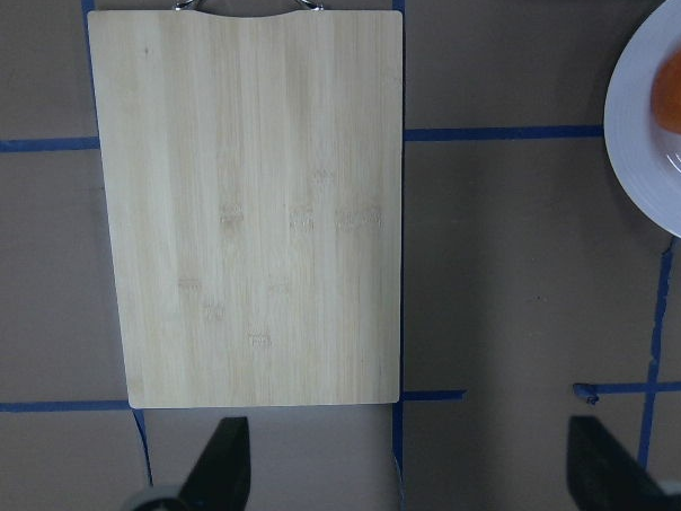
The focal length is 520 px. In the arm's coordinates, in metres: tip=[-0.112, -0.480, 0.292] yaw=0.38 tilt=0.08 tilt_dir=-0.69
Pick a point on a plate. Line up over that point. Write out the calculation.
Plate: pixel (668, 172)
Spot straight below the gripper: (368, 250)
Offset right in the picture ≈ 0.256 m
Offset up in the picture ≈ 0.058 m
Picture right, in the arm's axes = (cos(yaw), sin(yaw)) = (cos(0.38), sin(0.38)) = (0.929, 0.371)
Picture up, in the arm's axes = (-sin(yaw), cos(yaw)) = (-0.371, 0.929)
Move = offset right × picture right + offset up × picture up = 0.256 × (0.929, 0.371) + 0.058 × (-0.371, 0.929) = (0.216, 0.149) m
Target = tip + move = (-0.112, -0.480) + (0.216, 0.149) = (0.104, -0.331) m
Length of the move = √(0.216² + 0.149²) = 0.262 m
Lined up already (within 0.02 m)? 0.262 ≥ 0.02, so no
